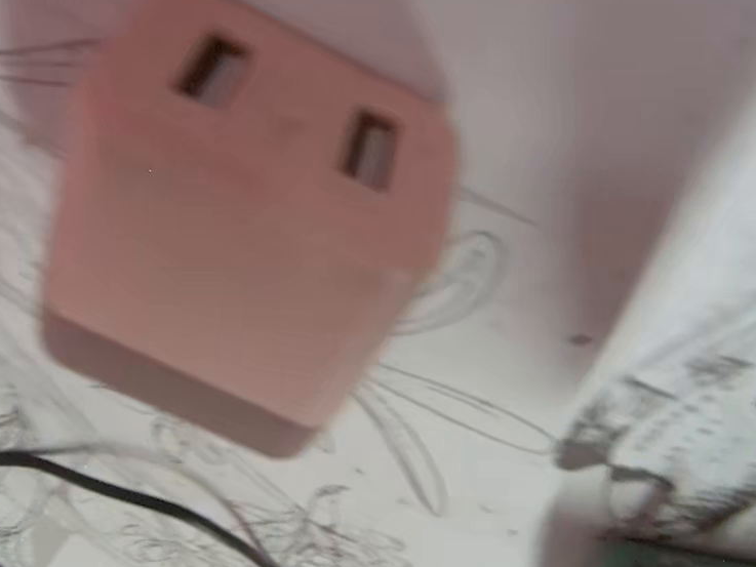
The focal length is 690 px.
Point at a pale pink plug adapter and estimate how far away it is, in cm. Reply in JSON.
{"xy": [260, 171], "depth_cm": 7.0}
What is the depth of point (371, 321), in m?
0.08
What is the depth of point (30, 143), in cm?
10.7
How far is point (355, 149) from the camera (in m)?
0.08
